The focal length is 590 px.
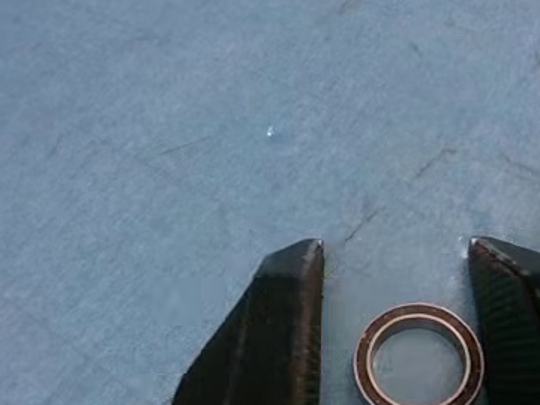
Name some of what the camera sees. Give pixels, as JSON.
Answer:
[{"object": "tiny dark ring", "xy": [419, 365]}]

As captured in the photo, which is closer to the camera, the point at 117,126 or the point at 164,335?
the point at 164,335

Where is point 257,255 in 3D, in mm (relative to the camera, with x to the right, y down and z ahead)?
(-2, 11, 119)

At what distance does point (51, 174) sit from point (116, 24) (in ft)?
0.174

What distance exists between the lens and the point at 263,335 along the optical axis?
0.076 meters

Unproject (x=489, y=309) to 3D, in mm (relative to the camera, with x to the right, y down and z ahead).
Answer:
(37, 18, 97)

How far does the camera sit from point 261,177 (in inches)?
5.10

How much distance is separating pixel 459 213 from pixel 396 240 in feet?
0.045

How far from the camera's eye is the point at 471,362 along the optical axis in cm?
9.3

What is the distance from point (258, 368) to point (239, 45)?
0.344 ft

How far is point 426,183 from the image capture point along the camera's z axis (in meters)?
0.119

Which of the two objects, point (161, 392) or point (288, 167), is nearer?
point (161, 392)

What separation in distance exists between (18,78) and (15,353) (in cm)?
8.2

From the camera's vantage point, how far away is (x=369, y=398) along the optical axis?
0.093 m

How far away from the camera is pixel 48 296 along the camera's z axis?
0.409ft

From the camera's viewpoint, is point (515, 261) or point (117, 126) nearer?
point (515, 261)

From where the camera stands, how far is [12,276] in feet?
0.425

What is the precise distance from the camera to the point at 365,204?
0.120 metres
